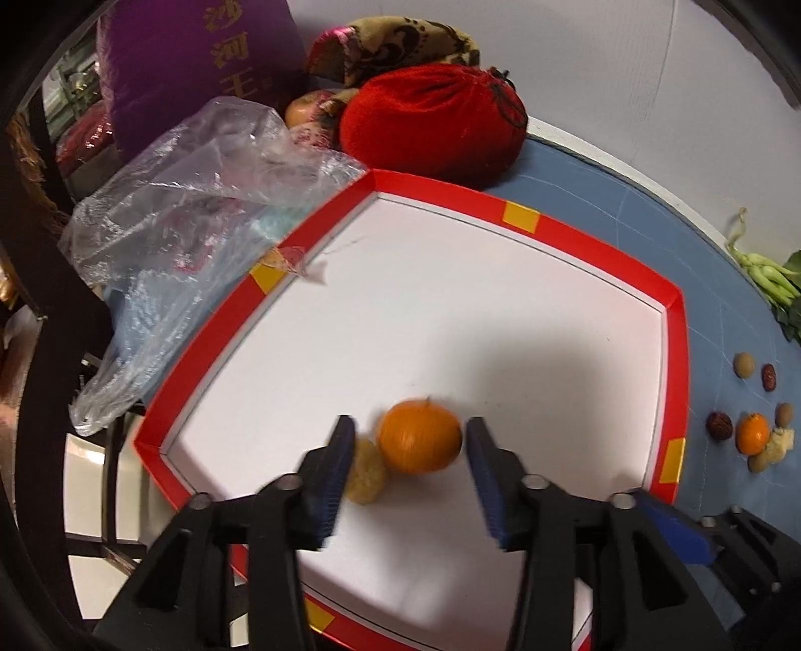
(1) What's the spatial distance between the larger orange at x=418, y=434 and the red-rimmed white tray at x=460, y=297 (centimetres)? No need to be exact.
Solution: About 10 cm
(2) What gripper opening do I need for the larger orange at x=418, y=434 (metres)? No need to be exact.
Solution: About 0.03 m
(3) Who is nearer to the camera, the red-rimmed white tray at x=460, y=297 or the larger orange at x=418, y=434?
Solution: The larger orange
